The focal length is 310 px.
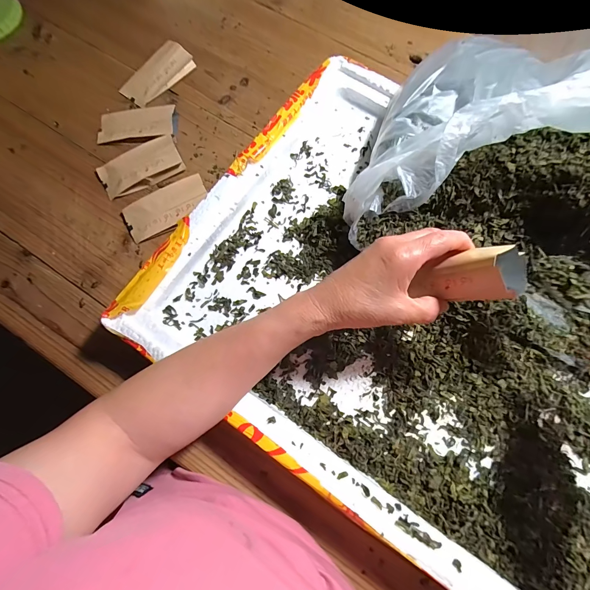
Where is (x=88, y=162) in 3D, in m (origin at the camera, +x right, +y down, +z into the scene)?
(-0.279, -0.179, 0.419)

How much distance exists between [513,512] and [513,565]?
0.04 meters

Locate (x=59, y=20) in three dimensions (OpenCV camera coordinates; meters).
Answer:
(-0.380, -0.444, 0.501)

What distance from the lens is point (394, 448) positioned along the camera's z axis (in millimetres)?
311

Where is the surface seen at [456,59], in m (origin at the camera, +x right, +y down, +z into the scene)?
(0.186, -0.271, 0.358)

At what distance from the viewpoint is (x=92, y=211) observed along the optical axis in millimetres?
404

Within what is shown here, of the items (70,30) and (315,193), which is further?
(70,30)

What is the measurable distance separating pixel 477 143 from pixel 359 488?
13.57 inches

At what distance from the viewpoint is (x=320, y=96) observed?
0.41m

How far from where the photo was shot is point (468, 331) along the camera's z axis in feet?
1.07

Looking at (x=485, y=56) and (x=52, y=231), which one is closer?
(x=485, y=56)

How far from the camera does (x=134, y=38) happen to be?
0.50 metres

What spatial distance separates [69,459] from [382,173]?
345 mm

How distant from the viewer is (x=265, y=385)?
32.4 cm

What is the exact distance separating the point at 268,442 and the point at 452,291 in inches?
8.44

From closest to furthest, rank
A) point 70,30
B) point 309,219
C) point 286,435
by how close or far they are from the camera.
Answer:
point 286,435, point 309,219, point 70,30

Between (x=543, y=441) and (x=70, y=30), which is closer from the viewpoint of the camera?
(x=543, y=441)

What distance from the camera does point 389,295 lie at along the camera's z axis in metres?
0.25

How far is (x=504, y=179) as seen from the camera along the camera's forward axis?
0.32 m

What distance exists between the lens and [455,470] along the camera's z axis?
30.7 centimetres

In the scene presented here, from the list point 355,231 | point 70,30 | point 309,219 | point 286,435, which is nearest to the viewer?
point 286,435

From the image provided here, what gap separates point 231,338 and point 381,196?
0.21 metres

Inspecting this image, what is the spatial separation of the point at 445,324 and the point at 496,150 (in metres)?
0.19
